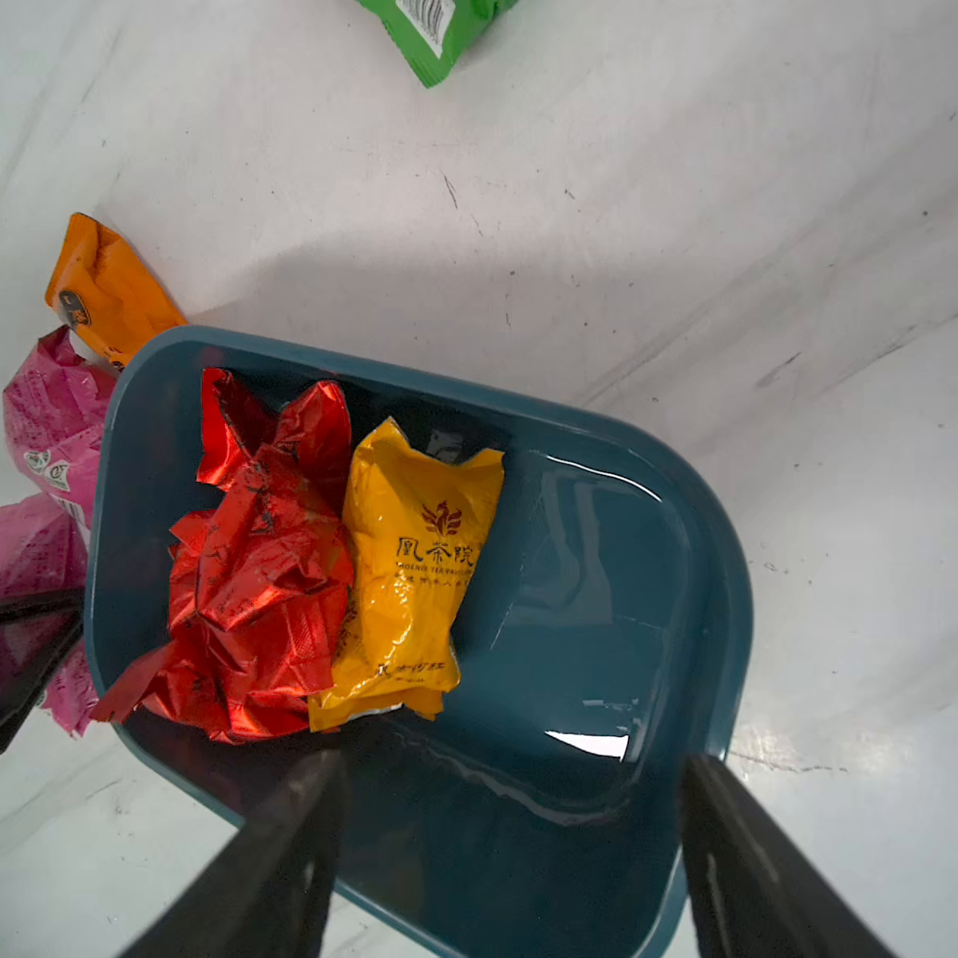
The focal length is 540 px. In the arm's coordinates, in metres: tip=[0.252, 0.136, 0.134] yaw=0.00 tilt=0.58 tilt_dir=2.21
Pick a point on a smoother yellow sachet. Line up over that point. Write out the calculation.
Smoother yellow sachet: at (417, 516)
Spot straight below the gripper: (629, 624)
Offset right in the image ≈ -0.063 m
Offset up in the image ≈ 0.038 m
Image right, in the arm's axes = (cos(yaw), sin(yaw)) = (cos(0.00), sin(0.00)) = (1.000, 0.000)
Image up, in the arm's axes = (-sin(yaw), cos(yaw)) = (0.000, 1.000)
Move = offset right · image right + offset up · image up = -0.063 · (1.000, 0.000) + 0.038 · (0.000, 1.000) = (-0.063, 0.038) m
New position = tip + move = (0.252, 0.136) + (-0.063, 0.038) = (0.189, 0.174) m
Distance to move = √((-0.063)² + 0.038²) = 0.074 m
Lined up already (within 0.02 m)? 0.074 ≥ 0.02, so no
